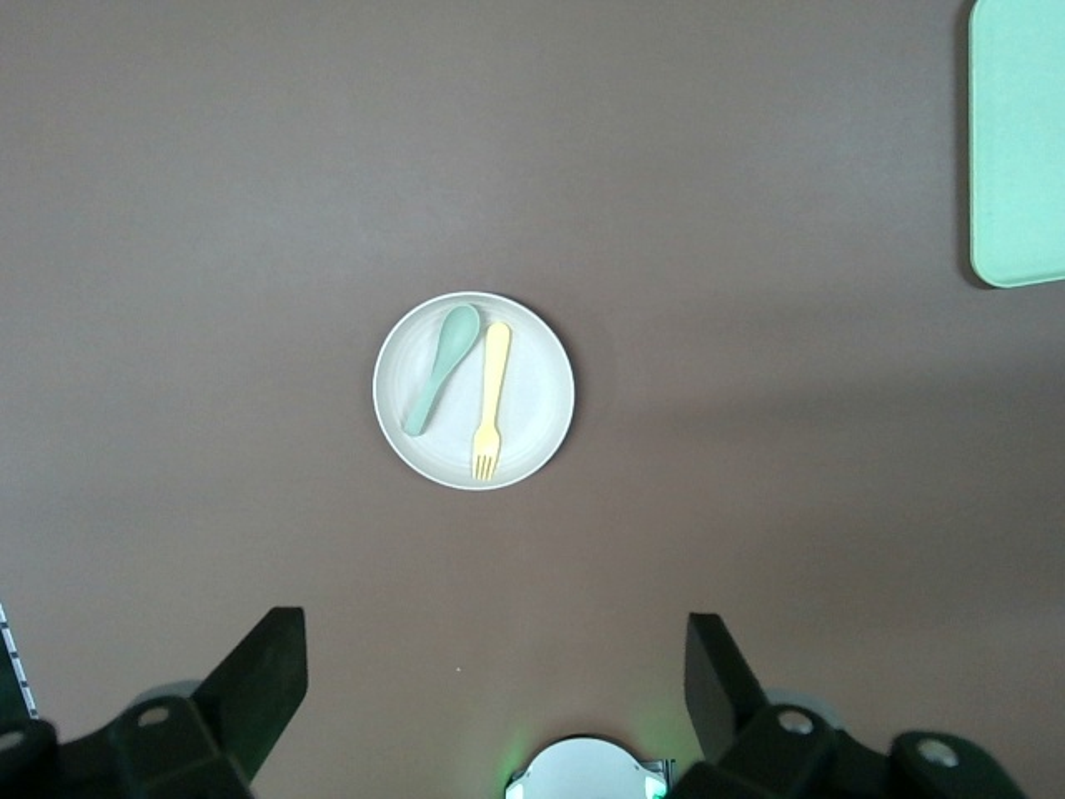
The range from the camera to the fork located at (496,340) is 63.0 cm.
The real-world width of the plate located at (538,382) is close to 19.7 cm.
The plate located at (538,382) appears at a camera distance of 64.1 cm.
